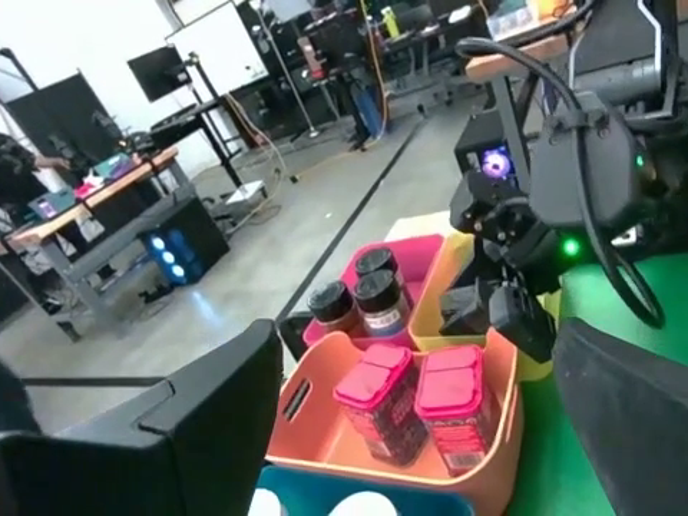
Prompt: Along the approach axis only, how far from the fingertips to the orange bin at <317, 443>?
Response: roughly 24.8cm

Prompt: I need to point straight at the orange bin at <317, 443>. How much left/right, how much up/down?
Response: 6.4cm to the left, 24.9cm down

